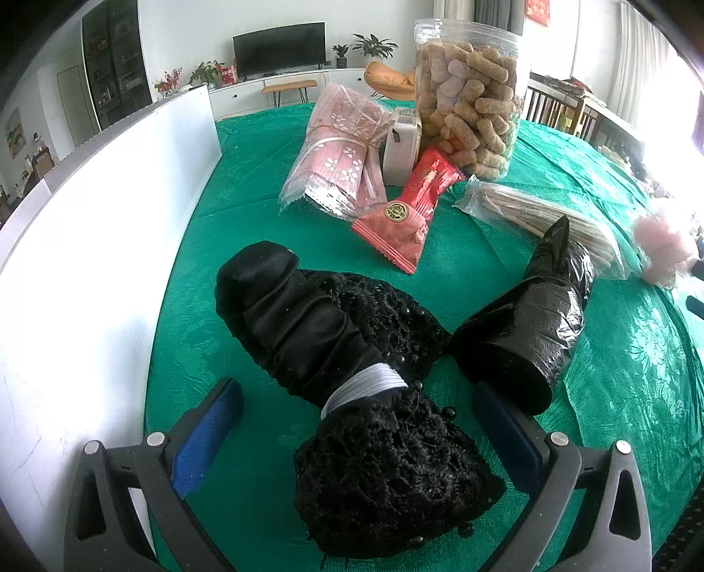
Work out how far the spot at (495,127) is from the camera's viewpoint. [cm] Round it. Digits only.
17
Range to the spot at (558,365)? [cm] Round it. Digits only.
8
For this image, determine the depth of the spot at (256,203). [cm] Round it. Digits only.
20
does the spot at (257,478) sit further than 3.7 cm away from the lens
yes
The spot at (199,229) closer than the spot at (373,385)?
no
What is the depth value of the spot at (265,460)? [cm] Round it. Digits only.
10
